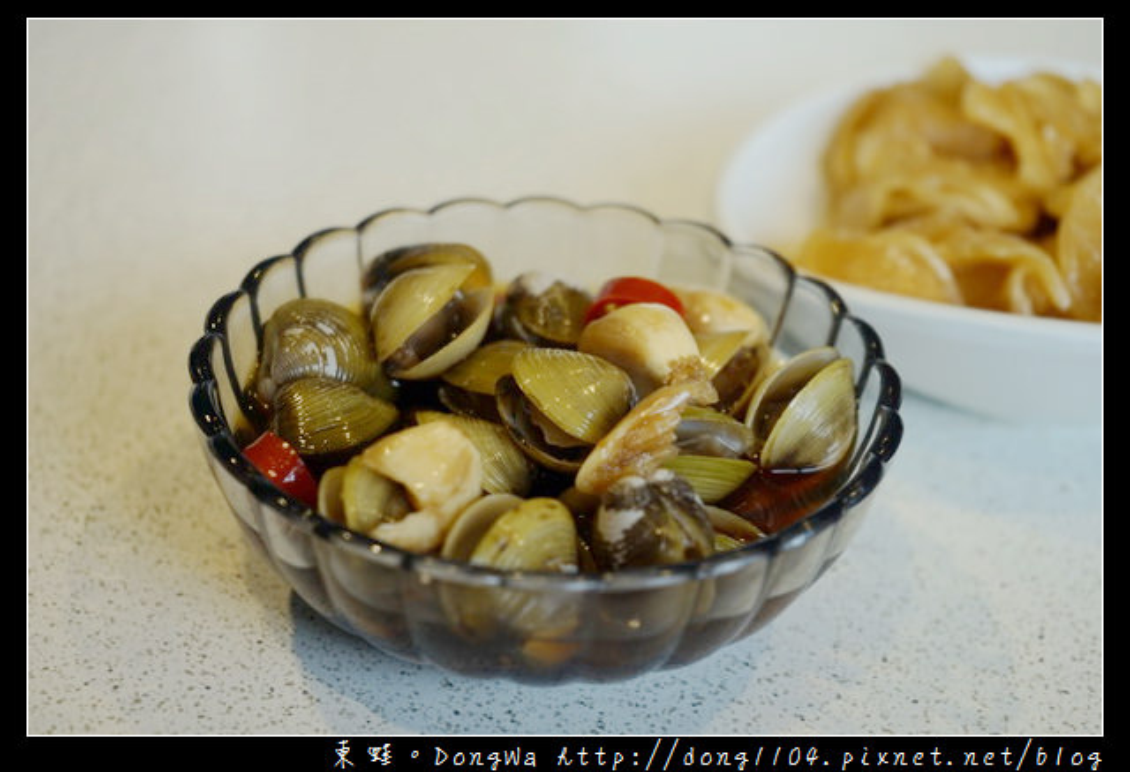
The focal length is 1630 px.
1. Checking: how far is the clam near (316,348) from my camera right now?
0.32 m.
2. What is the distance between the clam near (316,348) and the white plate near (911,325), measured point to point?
0.15 m.
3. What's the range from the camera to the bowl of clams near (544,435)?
0.31 m.
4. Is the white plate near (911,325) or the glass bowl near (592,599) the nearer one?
The glass bowl.
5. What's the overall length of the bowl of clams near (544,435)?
0.14 m.
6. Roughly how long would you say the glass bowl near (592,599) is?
0.12 m.
